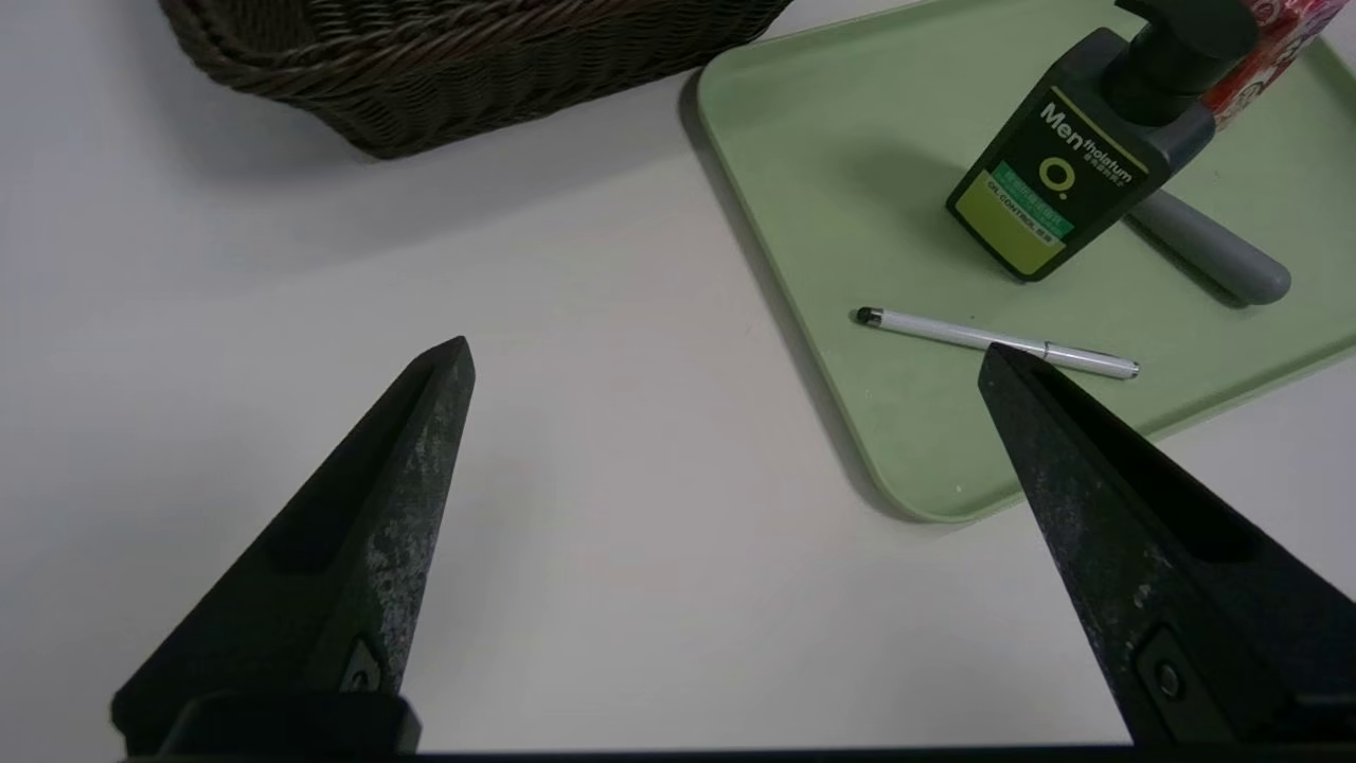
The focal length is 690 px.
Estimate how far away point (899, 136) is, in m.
0.370
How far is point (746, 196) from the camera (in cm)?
34.6
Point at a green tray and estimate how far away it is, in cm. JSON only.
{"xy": [859, 107], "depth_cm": 37.4}
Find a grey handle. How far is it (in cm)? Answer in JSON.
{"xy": [1208, 245], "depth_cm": 34.2}
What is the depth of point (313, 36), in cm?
34.6
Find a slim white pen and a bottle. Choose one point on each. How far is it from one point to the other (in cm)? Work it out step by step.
Slim white pen: pixel (1089, 361), depth ≈ 32.8 cm
Bottle: pixel (1108, 128), depth ≈ 25.8 cm
Offset across the image ≈ 9.3 cm
Depth offset = 32.8 − 25.8 = 7.0 cm
Straight-line distance = √(offset across the image² + depth offset²) = √(9.3² + 7.0²) = 11.6 cm
